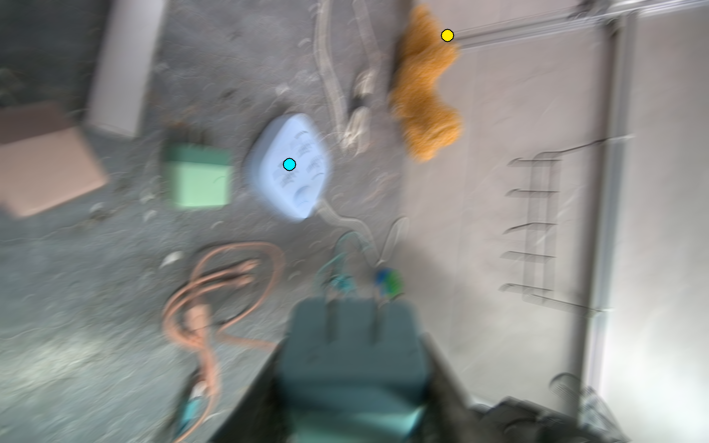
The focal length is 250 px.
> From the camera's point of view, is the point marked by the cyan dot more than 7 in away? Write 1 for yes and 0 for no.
1
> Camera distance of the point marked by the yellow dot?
27.8 in
